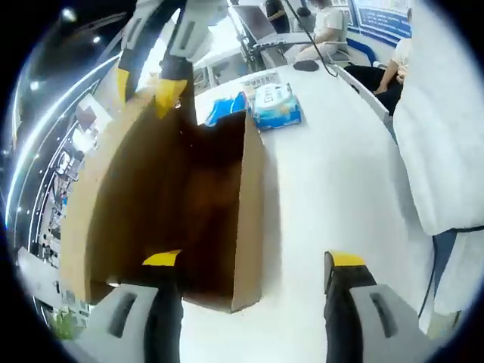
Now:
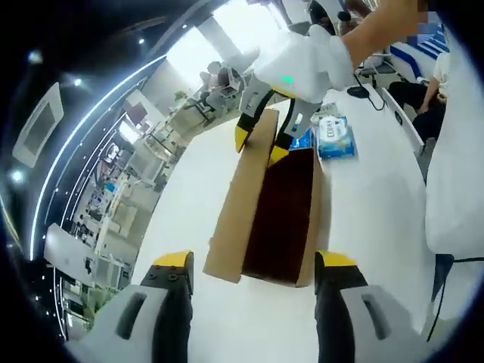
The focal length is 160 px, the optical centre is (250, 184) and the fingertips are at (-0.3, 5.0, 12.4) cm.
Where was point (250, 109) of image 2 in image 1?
[132, 41]
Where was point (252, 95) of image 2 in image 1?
[136, 23]
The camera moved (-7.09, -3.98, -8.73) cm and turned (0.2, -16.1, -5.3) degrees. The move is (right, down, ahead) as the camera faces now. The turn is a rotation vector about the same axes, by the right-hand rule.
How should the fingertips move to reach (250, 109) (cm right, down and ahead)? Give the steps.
Same point in image 1: (132, 41)
Lens distortion: too large to triangulate
Depth by eye ≈ 19.3 cm
Right of the camera ≈ 0.0 cm
Down from the camera ≈ -9.9 cm
Offset = (right, down, depth) − fingertips = (0.0, -9.9, 19.3) − (-0.3, 5.0, 12.4) = (0.3, -14.9, 6.9) cm
Between the fingers? no
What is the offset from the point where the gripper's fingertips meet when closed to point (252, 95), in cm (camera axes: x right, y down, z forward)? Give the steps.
Same point in image 1: (136, 23)
Lens distortion: too large to triangulate
Depth by eye ≈ 18.0 cm
Right of the camera ≈ 0.3 cm
Down from the camera ≈ -11.2 cm
Offset = (right, down, depth) − fingertips = (0.3, -11.2, 18.0) − (-0.3, 5.0, 12.4) = (0.6, -16.2, 5.6) cm
Between the fingers? no
